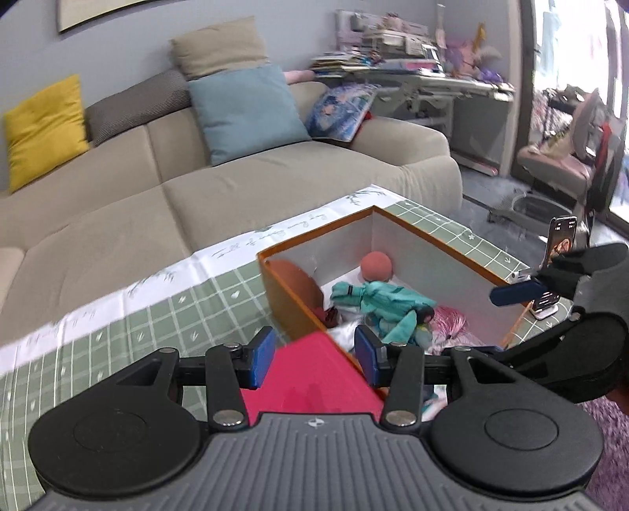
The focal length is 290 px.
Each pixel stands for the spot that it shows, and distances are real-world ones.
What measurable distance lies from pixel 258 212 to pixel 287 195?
9.8cm

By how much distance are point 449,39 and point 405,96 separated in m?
0.903

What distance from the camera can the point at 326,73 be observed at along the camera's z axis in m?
1.293

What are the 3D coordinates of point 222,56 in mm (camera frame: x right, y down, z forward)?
(-417, -915, 1023)

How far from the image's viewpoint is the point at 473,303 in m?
0.348

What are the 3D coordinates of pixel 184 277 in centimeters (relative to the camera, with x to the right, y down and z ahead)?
(-25.4, 3.0, 53.1)

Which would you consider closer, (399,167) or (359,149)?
(399,167)

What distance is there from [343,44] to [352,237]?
1.494m

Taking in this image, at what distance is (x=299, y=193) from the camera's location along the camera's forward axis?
77.0 centimetres

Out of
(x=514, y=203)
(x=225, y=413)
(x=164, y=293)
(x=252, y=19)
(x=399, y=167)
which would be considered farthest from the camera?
(x=514, y=203)

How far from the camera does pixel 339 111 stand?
1.081 metres

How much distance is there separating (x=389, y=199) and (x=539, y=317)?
45.9 centimetres

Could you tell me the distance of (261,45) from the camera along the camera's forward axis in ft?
3.616

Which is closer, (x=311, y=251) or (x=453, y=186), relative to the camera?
(x=311, y=251)

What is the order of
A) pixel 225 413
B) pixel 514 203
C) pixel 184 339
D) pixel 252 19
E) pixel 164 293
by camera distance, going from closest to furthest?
pixel 225 413 → pixel 184 339 → pixel 164 293 → pixel 252 19 → pixel 514 203

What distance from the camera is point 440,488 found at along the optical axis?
3.8cm

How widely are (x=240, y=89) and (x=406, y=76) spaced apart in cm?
68.9

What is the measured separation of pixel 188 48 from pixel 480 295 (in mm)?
1384

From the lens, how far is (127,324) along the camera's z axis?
435 millimetres

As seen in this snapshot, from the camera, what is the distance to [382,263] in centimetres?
45.5

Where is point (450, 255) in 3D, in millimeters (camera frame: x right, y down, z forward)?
(177, -9, 357)

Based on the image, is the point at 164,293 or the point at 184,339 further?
the point at 164,293

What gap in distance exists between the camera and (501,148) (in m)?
1.709
